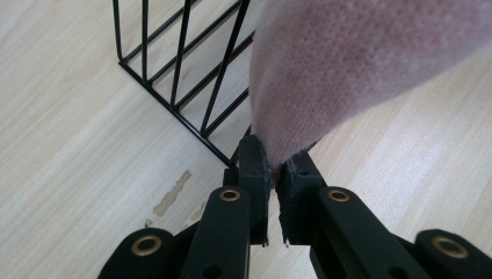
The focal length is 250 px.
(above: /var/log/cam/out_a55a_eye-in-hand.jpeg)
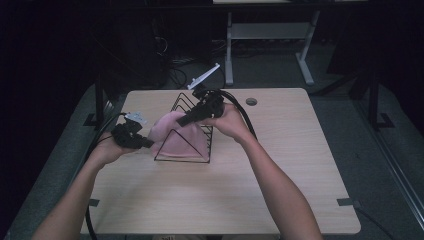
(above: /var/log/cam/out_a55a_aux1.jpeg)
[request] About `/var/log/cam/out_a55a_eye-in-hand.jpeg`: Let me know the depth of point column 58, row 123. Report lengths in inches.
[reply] 8.0 inches
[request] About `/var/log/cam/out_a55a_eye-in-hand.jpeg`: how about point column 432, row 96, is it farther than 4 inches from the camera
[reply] yes
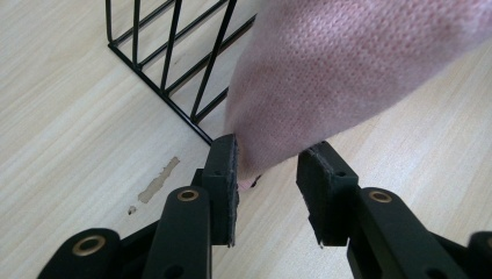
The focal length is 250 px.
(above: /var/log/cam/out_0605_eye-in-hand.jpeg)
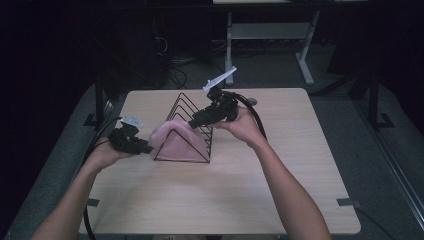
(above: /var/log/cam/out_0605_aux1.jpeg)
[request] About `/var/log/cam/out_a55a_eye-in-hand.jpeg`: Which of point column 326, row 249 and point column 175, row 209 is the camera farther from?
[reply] point column 175, row 209
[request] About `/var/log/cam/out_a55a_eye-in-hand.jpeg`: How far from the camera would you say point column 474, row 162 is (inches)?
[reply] 7.8 inches
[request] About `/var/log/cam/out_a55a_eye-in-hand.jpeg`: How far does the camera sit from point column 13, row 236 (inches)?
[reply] 7.2 inches
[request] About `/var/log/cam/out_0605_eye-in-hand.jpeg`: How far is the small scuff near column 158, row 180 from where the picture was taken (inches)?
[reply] 7.2 inches
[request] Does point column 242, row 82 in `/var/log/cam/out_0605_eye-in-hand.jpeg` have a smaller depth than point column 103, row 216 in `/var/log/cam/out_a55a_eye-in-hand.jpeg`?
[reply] yes
